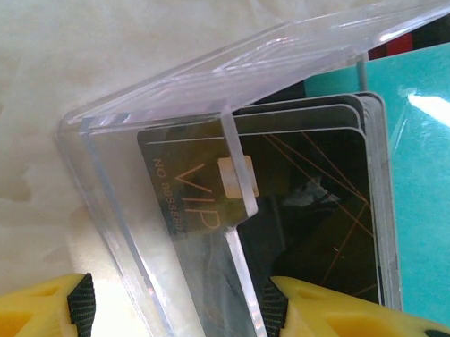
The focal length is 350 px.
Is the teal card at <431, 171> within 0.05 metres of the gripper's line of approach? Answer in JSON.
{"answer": false}
